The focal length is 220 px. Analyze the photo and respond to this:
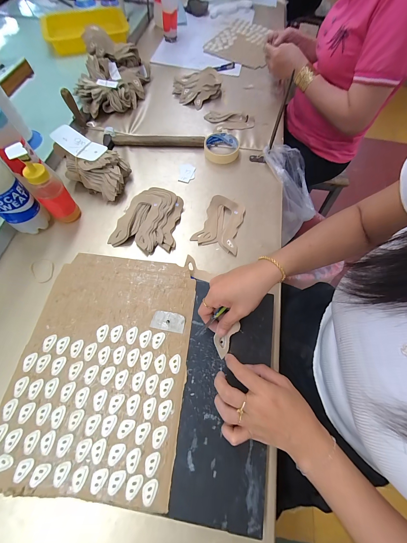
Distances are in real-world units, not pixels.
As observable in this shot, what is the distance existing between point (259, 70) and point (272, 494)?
1.071 metres

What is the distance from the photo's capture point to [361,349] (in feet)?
0.694

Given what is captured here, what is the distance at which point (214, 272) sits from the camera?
1.371 ft

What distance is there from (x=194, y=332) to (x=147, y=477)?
0.602ft

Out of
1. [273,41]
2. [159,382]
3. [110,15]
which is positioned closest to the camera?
[159,382]

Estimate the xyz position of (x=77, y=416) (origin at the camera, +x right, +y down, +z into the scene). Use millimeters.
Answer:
(-168, 193, 295)

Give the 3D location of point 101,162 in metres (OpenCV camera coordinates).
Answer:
(-0.200, -0.213, 0.433)

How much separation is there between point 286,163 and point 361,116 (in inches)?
8.43

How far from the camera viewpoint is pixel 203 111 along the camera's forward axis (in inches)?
24.58

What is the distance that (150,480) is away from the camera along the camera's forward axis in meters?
0.271

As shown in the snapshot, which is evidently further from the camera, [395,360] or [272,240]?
[272,240]

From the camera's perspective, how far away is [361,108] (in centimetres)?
54.2

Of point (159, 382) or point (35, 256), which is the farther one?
point (35, 256)

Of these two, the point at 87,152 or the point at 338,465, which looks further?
the point at 87,152

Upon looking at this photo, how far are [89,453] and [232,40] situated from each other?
124.5 centimetres

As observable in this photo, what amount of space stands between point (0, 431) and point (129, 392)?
0.536 feet

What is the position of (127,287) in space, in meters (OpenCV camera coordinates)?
(-0.128, 0.028, 0.374)

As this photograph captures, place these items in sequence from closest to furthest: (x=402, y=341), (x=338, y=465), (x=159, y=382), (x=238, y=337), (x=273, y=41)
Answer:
(x=402, y=341)
(x=338, y=465)
(x=159, y=382)
(x=238, y=337)
(x=273, y=41)

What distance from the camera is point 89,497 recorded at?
262mm

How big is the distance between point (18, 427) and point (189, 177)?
52.4cm

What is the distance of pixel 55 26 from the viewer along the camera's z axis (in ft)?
2.132

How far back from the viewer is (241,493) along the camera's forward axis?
0.894 feet

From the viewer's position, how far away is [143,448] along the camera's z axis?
285 mm
